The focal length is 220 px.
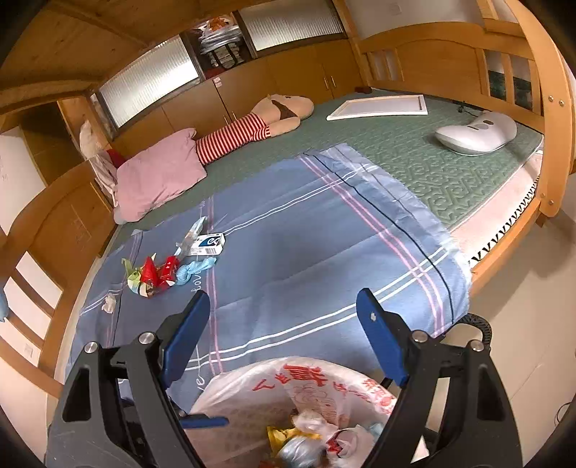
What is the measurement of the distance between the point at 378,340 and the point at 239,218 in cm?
51.6

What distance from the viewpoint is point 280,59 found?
117.4cm

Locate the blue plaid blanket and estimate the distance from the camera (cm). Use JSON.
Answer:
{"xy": [306, 252], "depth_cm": 39.4}

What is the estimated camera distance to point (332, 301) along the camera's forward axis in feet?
1.002

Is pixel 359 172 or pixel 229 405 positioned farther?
pixel 359 172

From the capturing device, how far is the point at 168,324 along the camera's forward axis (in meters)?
0.079

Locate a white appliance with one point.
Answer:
(475, 133)

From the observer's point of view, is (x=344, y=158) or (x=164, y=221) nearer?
(x=344, y=158)

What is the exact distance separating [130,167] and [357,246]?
1.213 meters

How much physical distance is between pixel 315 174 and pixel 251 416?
575mm

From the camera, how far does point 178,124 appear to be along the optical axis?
49.23 inches

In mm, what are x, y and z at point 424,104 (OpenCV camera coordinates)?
(682, -631, 786)

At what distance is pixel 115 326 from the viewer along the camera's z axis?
41.2 centimetres

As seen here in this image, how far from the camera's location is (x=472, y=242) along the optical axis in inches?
10.95

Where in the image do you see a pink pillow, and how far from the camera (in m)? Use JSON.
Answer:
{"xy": [162, 176], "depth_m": 0.927}

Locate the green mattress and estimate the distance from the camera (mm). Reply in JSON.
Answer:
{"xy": [414, 151], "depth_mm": 523}

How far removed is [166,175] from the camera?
36.50 inches

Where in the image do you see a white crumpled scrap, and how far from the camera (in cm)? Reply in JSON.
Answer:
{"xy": [108, 304], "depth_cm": 44.8}

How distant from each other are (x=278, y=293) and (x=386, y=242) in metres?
0.197

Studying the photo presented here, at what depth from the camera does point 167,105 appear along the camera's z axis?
3.794 feet

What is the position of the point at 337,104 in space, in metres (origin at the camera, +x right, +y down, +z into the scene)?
(0.326, -0.810, 1.201)

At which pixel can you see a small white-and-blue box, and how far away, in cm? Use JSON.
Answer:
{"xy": [207, 244], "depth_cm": 49.3}

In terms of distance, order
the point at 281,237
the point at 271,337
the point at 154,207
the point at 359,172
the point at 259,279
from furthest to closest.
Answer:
the point at 154,207, the point at 359,172, the point at 281,237, the point at 259,279, the point at 271,337
